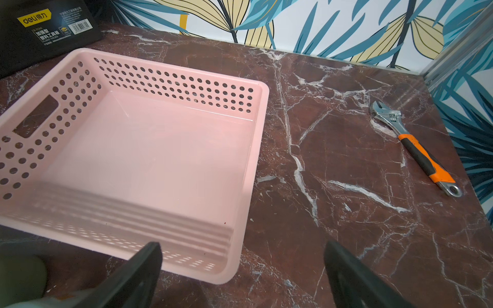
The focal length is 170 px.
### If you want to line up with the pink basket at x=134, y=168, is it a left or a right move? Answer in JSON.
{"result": "left"}

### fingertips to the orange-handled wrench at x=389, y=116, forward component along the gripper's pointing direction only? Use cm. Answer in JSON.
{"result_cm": 28.9}

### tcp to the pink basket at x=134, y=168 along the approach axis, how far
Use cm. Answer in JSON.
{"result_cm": 18.2}

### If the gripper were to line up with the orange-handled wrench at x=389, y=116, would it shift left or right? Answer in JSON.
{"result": "right"}

